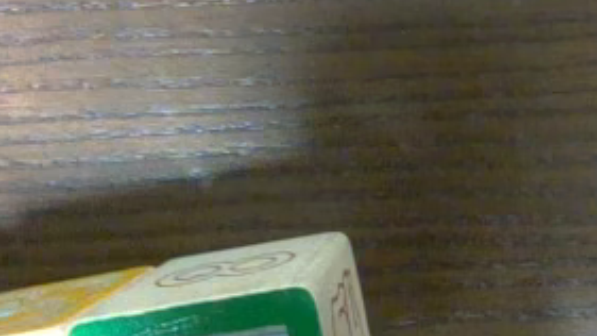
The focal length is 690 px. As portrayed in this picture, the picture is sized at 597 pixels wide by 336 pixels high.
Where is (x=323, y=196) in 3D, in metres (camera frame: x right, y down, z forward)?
(0.004, 0.004, 0.106)

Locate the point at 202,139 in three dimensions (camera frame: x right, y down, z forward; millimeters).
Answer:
(-14, -4, 109)

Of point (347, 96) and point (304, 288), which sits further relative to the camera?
point (347, 96)

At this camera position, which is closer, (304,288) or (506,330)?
(304,288)

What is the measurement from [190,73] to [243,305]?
0.042 meters

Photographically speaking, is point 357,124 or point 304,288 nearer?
point 304,288

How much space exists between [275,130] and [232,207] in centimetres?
1.4

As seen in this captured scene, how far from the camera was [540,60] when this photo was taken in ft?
0.317

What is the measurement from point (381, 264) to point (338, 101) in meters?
0.026

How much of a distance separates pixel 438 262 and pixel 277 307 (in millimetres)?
34

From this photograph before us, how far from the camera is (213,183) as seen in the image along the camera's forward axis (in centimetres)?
10.9

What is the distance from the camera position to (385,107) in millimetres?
102

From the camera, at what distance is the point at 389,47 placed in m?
0.101

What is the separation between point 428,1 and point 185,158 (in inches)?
1.71

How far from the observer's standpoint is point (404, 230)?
0.104 m

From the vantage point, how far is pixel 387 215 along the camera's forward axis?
104 millimetres

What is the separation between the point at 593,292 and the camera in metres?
0.098

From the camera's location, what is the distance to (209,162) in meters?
0.109

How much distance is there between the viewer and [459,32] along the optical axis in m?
0.099

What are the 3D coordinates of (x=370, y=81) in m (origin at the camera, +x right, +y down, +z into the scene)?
(0.011, -0.013, 0.102)

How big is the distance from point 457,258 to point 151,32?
5.7cm
